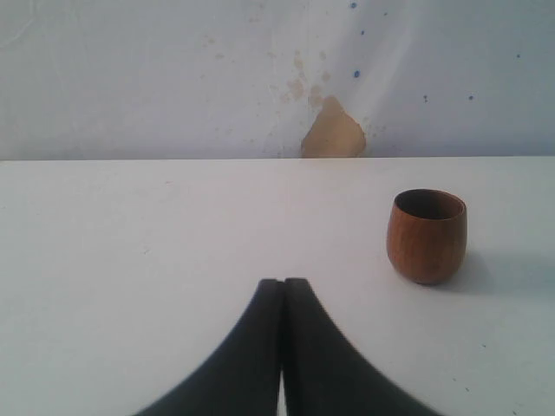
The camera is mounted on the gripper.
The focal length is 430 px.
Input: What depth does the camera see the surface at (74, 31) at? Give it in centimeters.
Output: about 63.3cm
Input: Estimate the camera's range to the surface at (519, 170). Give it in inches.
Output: about 24.4in
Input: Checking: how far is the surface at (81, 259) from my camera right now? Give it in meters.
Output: about 0.479m
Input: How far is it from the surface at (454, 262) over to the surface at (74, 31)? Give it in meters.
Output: about 0.598m
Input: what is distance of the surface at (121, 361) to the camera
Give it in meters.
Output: about 0.356m
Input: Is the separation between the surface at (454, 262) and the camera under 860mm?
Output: yes
